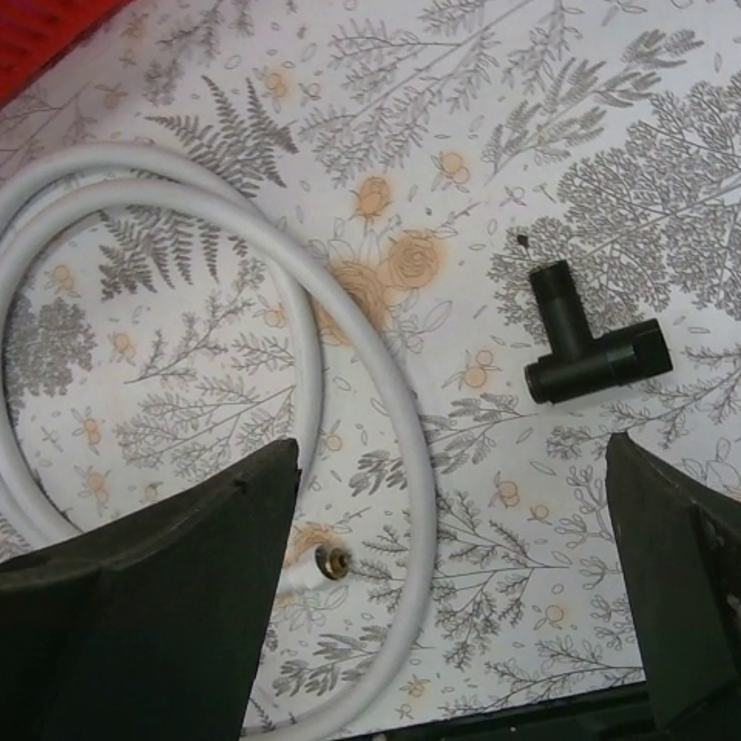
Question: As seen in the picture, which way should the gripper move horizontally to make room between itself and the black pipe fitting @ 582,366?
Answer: Left.

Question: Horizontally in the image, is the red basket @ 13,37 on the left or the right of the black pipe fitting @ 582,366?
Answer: Left.

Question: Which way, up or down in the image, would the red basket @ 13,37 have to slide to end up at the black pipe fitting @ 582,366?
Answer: Down.

